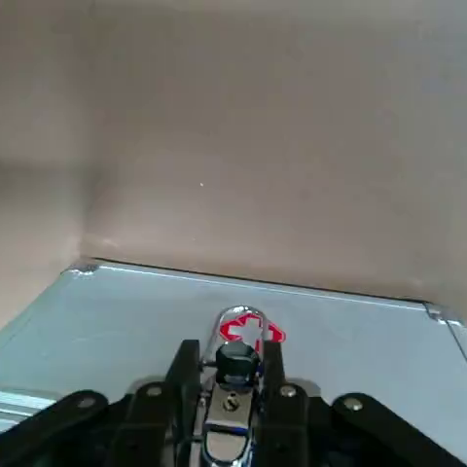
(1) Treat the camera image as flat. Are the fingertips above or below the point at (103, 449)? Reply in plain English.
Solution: The fingertips appear above the point at (103, 449) in the camera image.
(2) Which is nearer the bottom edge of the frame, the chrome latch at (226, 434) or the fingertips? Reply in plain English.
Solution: The chrome latch at (226, 434) is nearer the bottom of the frame than the fingertips.
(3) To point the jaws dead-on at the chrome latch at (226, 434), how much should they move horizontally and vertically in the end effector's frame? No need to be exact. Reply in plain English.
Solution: Jog 0mm to the left and 13mm down.
